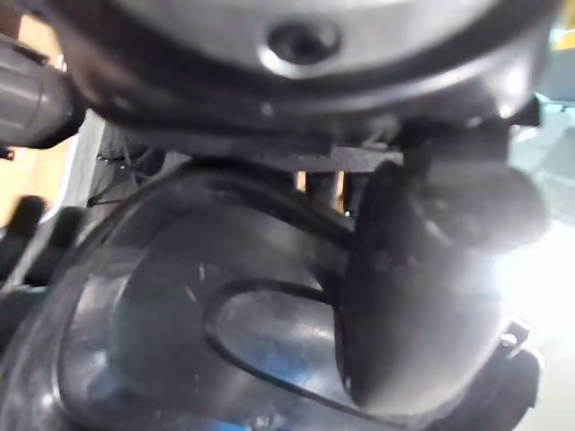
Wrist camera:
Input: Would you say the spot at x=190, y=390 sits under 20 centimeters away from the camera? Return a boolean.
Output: true
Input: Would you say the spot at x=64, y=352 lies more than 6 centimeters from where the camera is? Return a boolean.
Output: true
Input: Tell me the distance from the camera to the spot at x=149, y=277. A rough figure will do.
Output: 9 centimeters
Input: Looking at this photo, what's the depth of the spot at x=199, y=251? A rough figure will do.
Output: 8 centimeters
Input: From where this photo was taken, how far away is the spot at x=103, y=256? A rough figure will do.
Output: 8 centimeters
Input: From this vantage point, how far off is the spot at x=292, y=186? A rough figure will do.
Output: 8 centimeters
